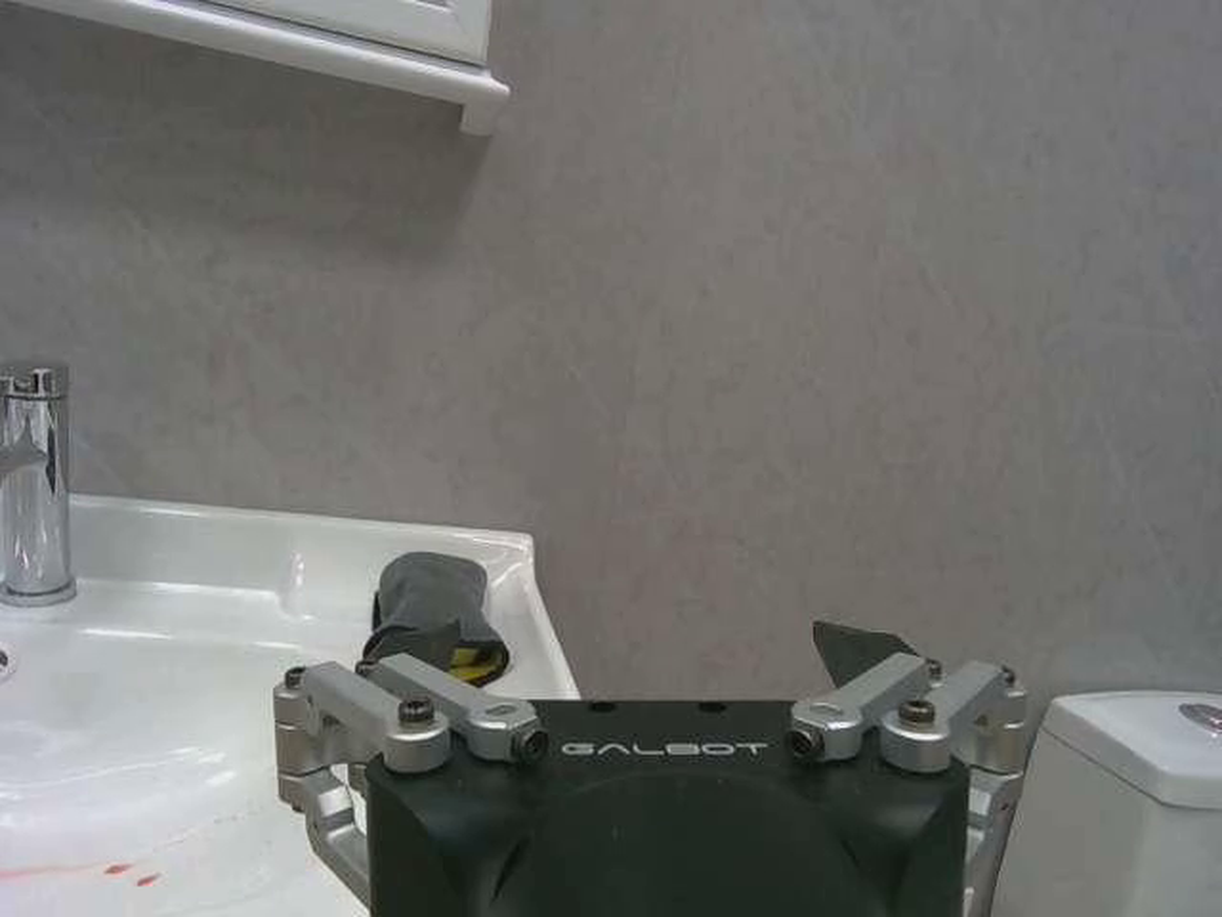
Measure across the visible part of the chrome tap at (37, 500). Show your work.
Actual size ≈ 18.9 cm
Opposite edges: (37, 365), (37, 604)
Size in the image = 604 − 365 = 239 px
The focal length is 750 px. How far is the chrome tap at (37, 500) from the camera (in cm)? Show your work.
Distance from the camera = focal length × actual size ÷ size in the image = 750 × 18.9 ÷ 239 = 59.3 cm
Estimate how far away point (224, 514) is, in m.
0.661
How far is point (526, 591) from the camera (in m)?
0.666
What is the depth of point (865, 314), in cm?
77.3
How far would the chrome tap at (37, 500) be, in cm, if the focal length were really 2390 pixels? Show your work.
Distance from the camera = focal length × actual size ÷ size in the image = 2390 × 18.9 ÷ 239 = 189.0 cm
